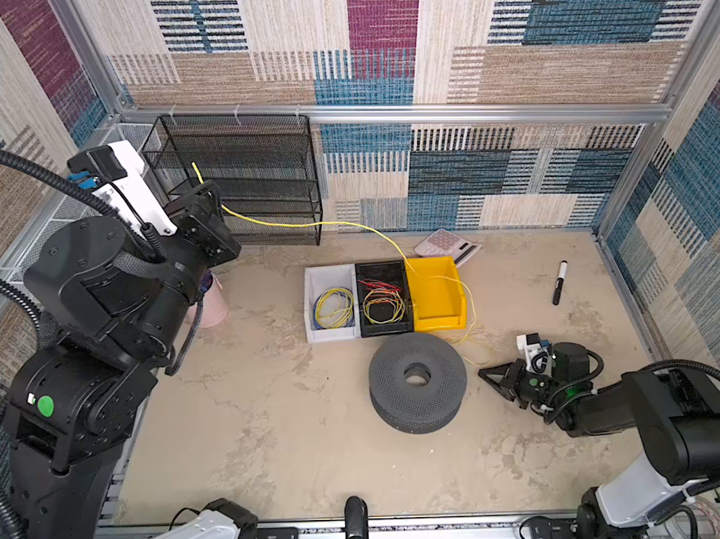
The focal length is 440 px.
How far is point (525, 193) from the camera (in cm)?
119.8
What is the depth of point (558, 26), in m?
0.857
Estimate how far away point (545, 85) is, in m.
0.956
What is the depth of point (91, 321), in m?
0.306
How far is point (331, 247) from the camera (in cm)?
122.6
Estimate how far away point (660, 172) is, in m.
1.034
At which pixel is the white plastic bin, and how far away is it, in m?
(331, 303), 1.065 m
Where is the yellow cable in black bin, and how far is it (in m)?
(399, 306), 1.033 m
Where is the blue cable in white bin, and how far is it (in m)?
(334, 307), 1.016 m
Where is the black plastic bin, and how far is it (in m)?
(382, 288), 1.016 m
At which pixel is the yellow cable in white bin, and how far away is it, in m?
(334, 306), 1.018 m
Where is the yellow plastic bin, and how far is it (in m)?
(434, 309), 1.078 m
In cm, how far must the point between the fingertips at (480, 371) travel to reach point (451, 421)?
12.2
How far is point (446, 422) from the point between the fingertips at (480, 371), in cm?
13.1
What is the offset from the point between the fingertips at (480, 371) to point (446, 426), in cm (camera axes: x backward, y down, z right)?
4.3, 10.3, -7.9
